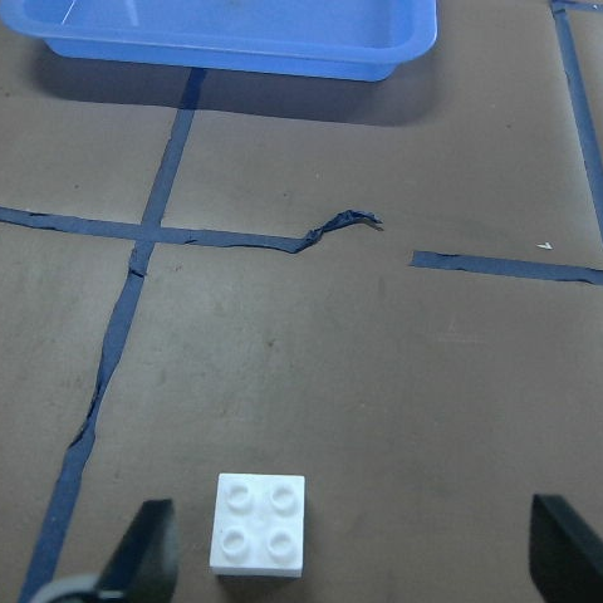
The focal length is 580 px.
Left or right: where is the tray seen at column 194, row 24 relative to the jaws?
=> left
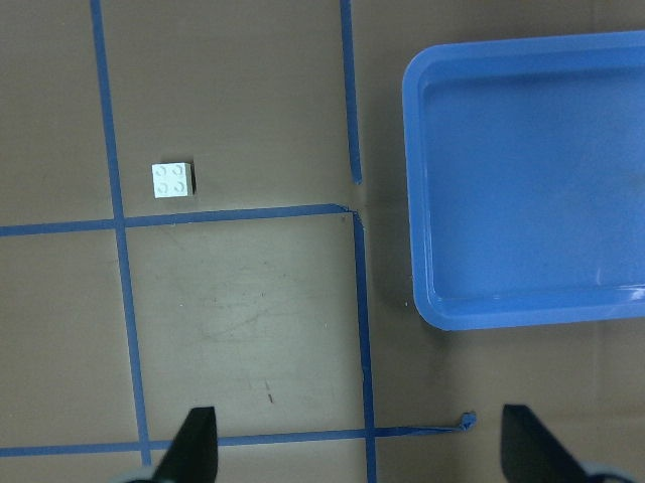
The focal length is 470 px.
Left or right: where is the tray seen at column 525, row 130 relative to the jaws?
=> right
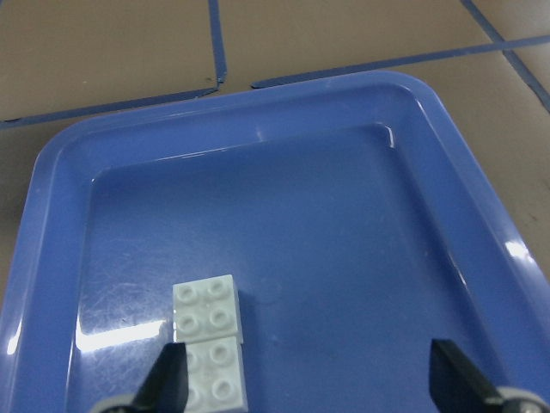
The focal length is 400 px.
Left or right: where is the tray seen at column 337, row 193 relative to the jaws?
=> right
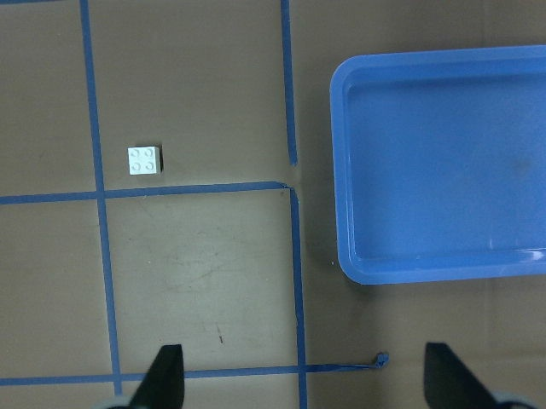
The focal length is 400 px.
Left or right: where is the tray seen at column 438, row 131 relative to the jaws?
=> right
